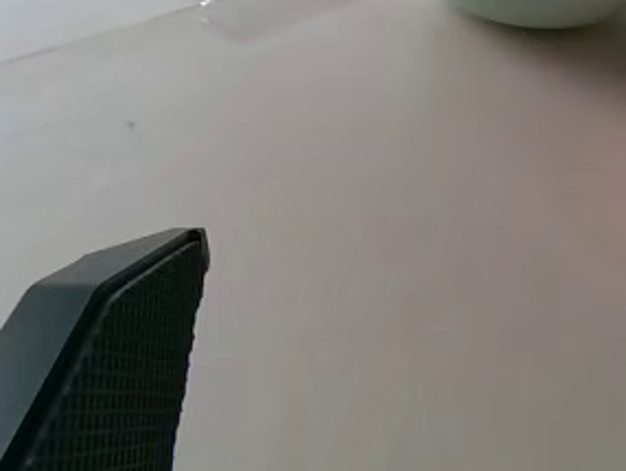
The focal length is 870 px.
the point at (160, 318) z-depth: 9.2 cm
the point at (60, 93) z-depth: 32.1 cm
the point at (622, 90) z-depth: 31.8 cm
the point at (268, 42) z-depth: 34.9 cm
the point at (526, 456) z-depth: 20.9 cm
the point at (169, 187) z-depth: 28.1 cm
